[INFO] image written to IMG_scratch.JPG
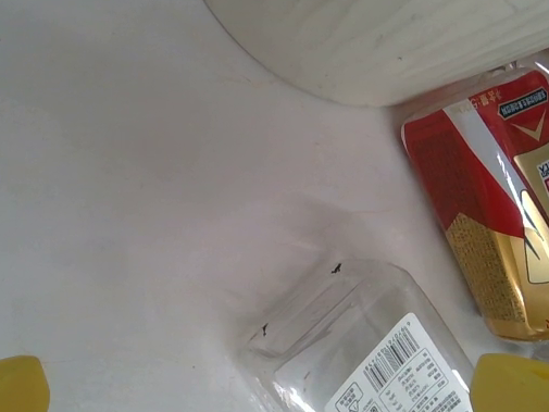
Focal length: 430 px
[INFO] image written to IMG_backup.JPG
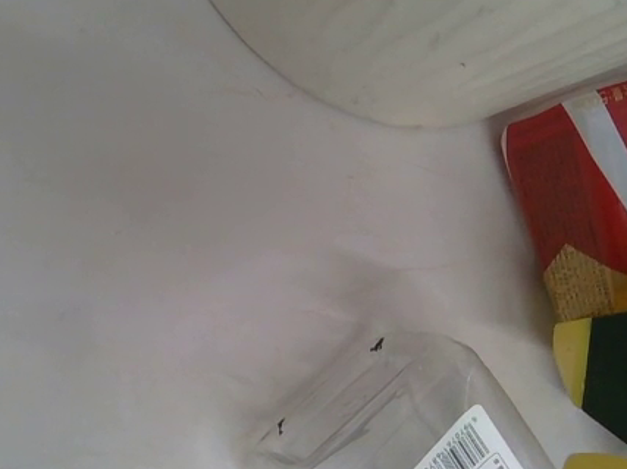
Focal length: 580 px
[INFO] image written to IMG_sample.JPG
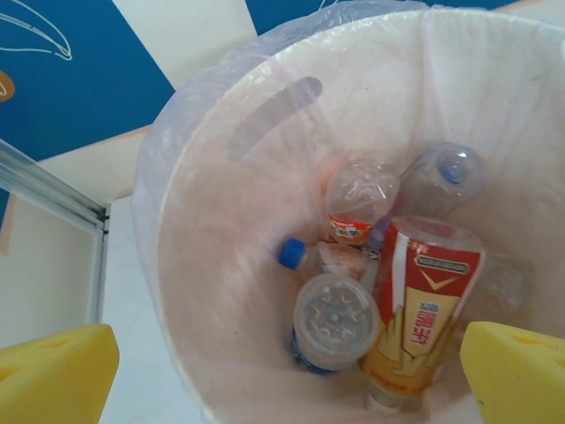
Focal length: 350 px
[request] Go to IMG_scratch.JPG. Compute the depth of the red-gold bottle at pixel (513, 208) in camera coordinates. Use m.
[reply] 0.220 m, roughly.
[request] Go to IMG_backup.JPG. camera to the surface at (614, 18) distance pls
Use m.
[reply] About 0.161 m from the camera.
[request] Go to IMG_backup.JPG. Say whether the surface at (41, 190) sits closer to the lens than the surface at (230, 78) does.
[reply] Yes.
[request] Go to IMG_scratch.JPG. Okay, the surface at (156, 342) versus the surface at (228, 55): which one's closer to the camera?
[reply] the surface at (156, 342)
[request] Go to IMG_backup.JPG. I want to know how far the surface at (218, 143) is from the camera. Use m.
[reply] It's 0.225 m away.
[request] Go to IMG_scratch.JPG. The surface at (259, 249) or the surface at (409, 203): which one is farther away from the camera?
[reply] Looks like the surface at (409, 203).
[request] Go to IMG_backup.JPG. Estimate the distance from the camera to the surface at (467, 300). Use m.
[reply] That's 0.264 m.
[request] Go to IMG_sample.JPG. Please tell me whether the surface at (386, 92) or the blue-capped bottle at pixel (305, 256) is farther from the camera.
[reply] the blue-capped bottle at pixel (305, 256)
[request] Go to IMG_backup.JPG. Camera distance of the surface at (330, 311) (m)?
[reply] 0.234 m, roughly.
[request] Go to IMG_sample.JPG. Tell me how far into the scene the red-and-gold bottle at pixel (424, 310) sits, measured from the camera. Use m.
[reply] It's roughly 0.258 m from the lens.
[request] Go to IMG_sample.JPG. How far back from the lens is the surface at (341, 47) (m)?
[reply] 0.233 m, roughly.
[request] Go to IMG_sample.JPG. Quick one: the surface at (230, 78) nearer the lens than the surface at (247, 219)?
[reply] Yes.
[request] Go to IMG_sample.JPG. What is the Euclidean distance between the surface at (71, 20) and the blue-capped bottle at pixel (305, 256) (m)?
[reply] approx 0.338 m
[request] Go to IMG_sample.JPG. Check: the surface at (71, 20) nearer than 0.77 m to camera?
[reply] Yes.
